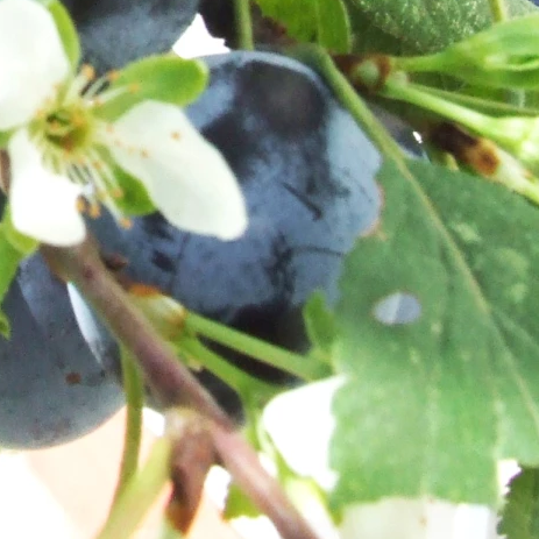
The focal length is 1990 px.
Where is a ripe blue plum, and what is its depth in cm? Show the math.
Position in the image: (279, 199)
Endpoints: (215, 319), (316, 76)
Size in the image = √((316 - 215)² + (319 - 76)²) = 263 px
Real size ≈ 2.5 cm
Distance = focal length · real size / size in the image = 1990 · 2.5 / 263 = 18.9 cm
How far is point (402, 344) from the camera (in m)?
0.172
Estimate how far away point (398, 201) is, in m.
0.186
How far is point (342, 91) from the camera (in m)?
0.198
